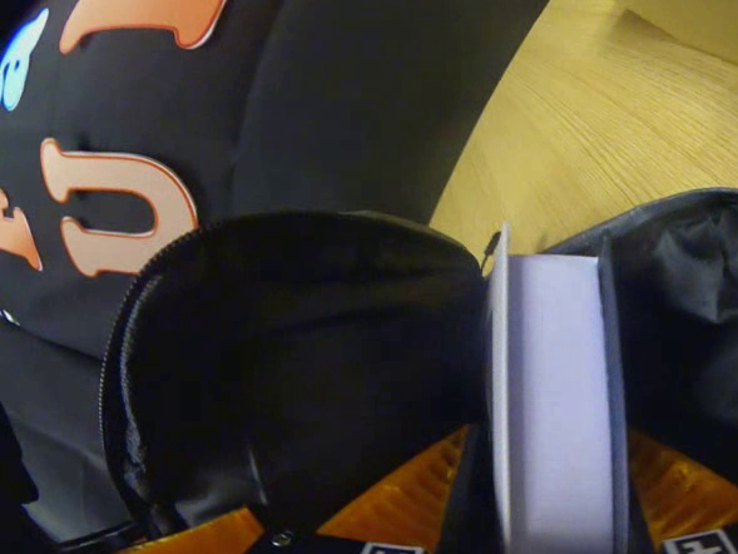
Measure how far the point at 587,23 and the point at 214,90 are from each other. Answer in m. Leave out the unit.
0.445

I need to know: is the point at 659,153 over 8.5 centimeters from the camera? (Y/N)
Y

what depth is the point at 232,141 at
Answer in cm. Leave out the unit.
51.2

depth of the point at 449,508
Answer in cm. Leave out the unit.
8.9

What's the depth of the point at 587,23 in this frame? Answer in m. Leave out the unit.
0.274

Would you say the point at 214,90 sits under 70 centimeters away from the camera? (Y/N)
Y

